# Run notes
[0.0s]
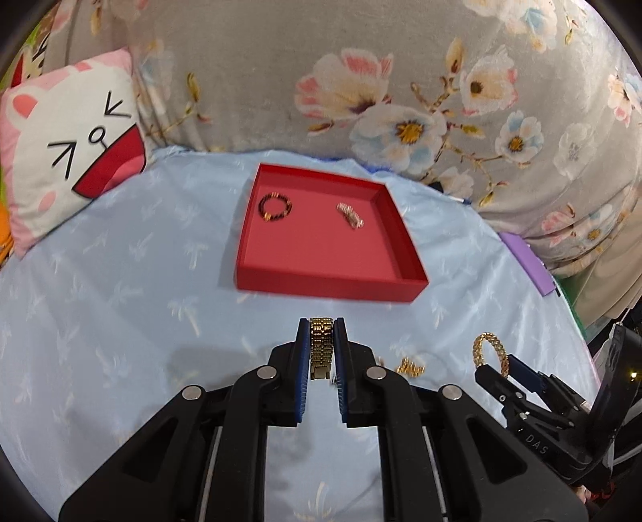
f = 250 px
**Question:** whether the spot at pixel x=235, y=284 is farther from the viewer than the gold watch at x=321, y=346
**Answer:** Yep

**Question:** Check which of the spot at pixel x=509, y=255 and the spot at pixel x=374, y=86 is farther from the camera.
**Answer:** The spot at pixel x=509, y=255, it's more distant.

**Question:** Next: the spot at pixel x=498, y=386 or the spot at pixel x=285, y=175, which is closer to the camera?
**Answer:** The spot at pixel x=498, y=386 sits closer.

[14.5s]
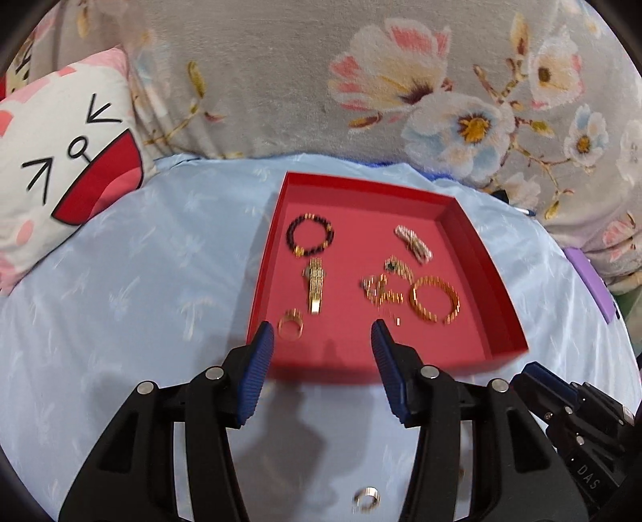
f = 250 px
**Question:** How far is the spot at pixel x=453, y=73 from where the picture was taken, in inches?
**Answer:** The depth is 10.1 inches.

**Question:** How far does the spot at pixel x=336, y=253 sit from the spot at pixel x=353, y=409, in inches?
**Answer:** That's roughly 6.5 inches.

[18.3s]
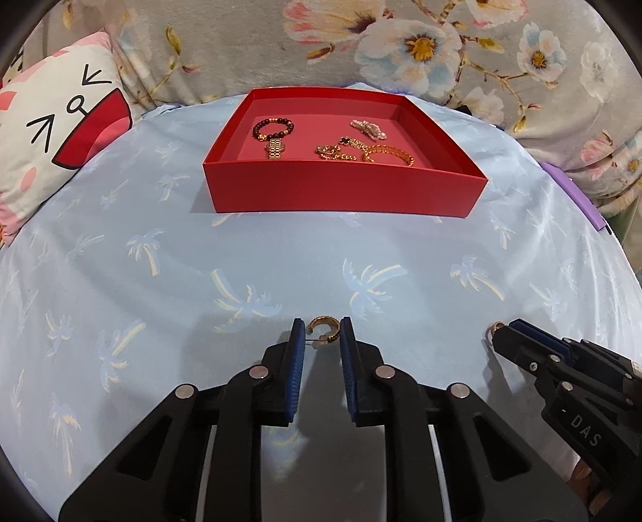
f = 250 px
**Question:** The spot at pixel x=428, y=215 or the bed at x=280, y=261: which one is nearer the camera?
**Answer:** It's the bed at x=280, y=261.

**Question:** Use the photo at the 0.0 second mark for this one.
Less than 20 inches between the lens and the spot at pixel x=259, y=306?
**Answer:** Yep

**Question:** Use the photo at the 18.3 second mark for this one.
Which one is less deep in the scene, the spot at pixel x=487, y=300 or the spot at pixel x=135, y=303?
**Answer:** The spot at pixel x=135, y=303 is nearer.

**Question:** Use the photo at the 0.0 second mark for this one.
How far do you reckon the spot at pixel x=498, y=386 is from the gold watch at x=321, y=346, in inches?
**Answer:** That's roughly 6.0 inches.

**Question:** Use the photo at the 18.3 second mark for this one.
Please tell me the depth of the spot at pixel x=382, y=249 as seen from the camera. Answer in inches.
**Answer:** The camera is 7.0 inches from the spot at pixel x=382, y=249.

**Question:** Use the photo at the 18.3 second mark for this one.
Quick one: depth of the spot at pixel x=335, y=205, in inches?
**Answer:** About 7.7 inches from the camera.

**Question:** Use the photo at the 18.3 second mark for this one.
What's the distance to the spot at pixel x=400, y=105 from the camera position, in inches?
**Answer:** 12.9 inches from the camera.

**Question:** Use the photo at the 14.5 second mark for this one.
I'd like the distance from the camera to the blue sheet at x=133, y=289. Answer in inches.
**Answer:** Looks like 8.0 inches.

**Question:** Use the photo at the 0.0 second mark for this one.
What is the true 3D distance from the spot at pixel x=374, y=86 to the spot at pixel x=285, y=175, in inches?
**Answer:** The distance is about 10.1 inches.

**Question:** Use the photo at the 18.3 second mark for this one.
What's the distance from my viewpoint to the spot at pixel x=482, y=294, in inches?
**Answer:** Roughly 6.2 inches.

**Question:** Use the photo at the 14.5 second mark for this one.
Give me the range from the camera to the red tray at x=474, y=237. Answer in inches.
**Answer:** Approximately 10.5 inches.

